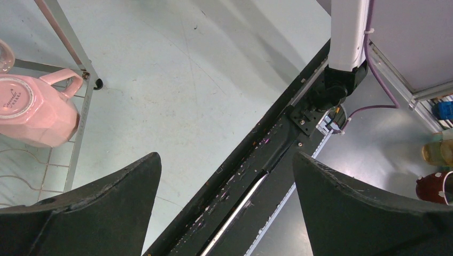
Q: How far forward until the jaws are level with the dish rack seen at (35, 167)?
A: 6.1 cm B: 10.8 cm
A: B
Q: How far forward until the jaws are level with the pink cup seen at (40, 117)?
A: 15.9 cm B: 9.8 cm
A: B
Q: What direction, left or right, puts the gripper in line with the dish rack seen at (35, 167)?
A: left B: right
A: A
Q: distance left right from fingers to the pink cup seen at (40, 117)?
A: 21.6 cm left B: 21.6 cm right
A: A
